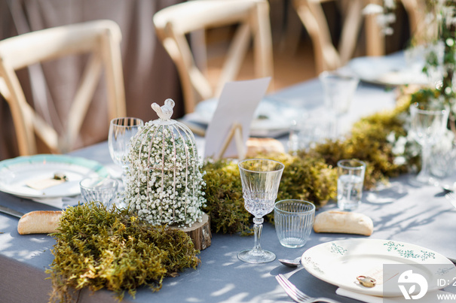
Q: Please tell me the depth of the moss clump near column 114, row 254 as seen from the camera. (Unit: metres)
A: 1.36 m.
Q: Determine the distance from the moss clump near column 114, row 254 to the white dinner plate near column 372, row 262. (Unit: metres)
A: 0.42 m.
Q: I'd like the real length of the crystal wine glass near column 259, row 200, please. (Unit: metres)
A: 0.17 m.
